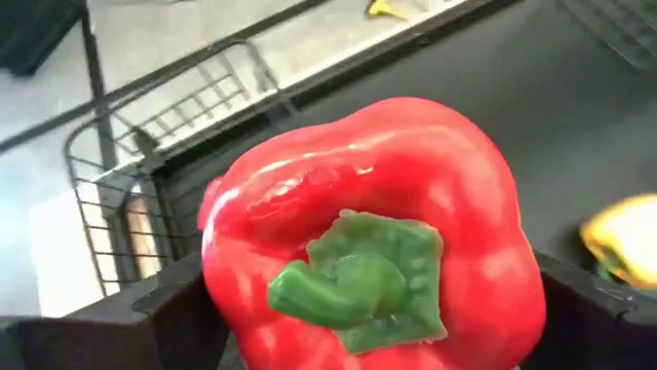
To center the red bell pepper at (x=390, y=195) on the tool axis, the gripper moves 2mm to the right and 30mm up.
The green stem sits 66mm from the camera.
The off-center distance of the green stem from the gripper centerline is 5mm to the left.
